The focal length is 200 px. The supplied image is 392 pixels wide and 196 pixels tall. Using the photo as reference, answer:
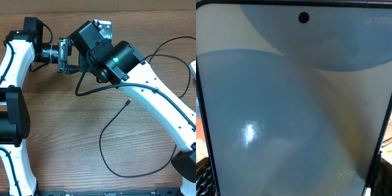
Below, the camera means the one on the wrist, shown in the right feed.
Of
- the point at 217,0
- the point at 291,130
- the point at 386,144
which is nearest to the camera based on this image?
the point at 217,0

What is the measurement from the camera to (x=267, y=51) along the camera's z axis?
2.69 inches

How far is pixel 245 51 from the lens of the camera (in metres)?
0.07

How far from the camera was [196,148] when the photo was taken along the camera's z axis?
1180 millimetres

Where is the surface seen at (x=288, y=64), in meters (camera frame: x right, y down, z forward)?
(-0.002, -0.012, 0.070)

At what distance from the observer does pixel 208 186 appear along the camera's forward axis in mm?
84

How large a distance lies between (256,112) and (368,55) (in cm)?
4.7

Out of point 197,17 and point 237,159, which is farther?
point 237,159

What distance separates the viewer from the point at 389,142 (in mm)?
1035

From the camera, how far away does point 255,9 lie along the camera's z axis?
0.06 meters

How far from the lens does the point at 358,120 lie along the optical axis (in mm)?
81

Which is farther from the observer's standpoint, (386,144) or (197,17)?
(386,144)

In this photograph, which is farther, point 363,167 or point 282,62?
point 363,167

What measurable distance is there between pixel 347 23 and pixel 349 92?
0.083 ft

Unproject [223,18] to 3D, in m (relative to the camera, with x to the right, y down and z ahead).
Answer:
(-0.023, -0.026, 0.063)

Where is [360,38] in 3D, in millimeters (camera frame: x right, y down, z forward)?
(23, -20, 68)

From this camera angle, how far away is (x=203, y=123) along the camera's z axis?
3.09 inches

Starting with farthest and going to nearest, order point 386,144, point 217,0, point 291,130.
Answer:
point 386,144, point 291,130, point 217,0

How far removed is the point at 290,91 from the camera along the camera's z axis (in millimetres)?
75

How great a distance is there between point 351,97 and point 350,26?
0.03 meters

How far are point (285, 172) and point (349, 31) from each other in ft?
0.22

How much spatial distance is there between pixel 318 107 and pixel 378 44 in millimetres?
31
